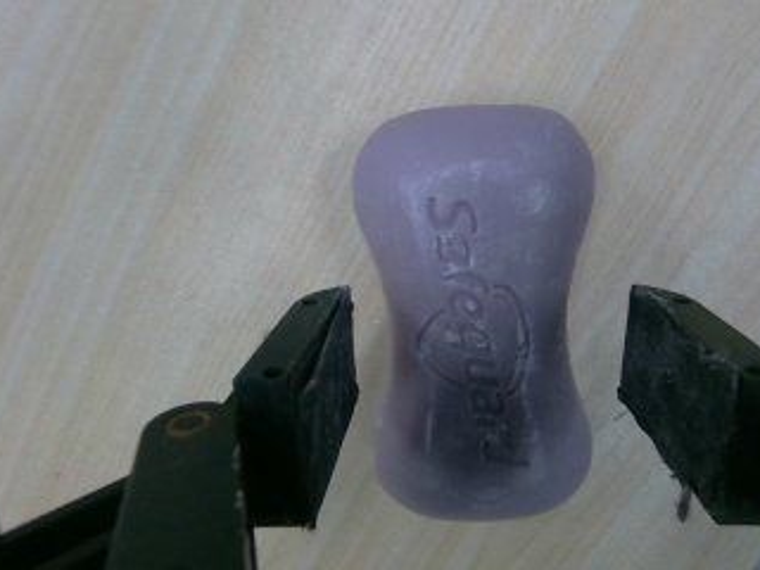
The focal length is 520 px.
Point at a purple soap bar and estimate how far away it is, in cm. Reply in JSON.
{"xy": [471, 172], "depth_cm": 9.6}
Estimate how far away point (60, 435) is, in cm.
14.4
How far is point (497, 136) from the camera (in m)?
0.098
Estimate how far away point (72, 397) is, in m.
0.142
